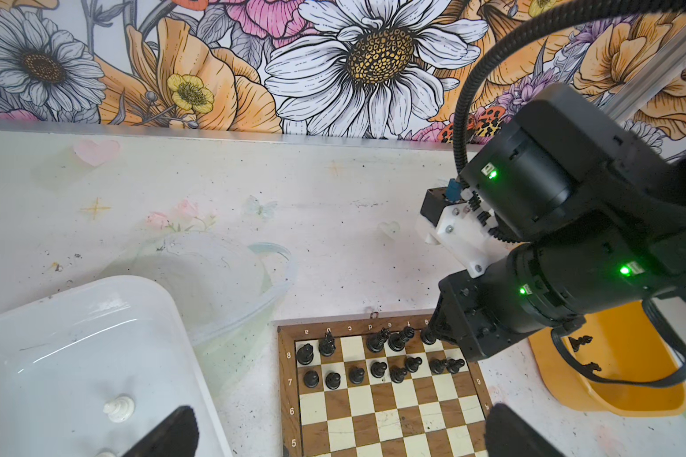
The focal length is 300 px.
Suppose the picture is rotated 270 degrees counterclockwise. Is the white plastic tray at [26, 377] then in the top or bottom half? top
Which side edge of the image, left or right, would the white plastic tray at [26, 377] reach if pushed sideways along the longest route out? right
